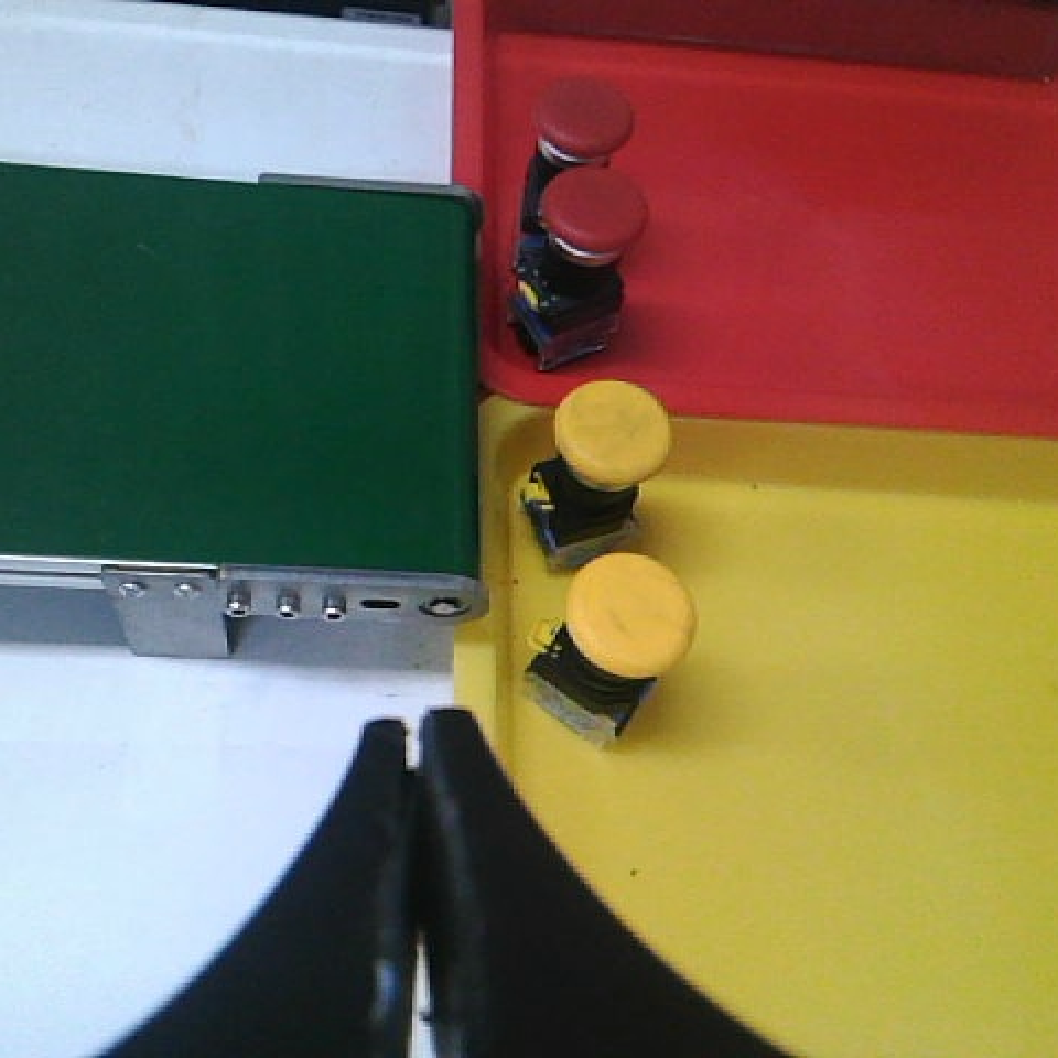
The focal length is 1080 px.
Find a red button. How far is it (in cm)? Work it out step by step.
Position in the image: (583, 115)
Edge pixels: (534, 119), (631, 119)
Apparent span = 631 - 534 = 97 px
Actual span: about 3.6 cm
Distance = focal length * actual span / apparent span = 1080 * 3.6 / 97 = 40.1 cm
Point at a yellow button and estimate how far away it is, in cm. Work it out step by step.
Position in the image: (631, 618)
Edge pixels: (567, 616), (695, 616)
Apparent span = 695 - 567 = 128 px
Actual span: about 3.6 cm
Distance = focal length * actual span / apparent span = 1080 * 3.6 / 128 = 30.4 cm
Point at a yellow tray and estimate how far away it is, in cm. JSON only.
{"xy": [856, 814], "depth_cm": 36.2}
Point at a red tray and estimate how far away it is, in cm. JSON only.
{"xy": [882, 243], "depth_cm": 48.3}
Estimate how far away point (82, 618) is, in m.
0.379
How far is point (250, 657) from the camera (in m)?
0.377
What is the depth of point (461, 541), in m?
0.326
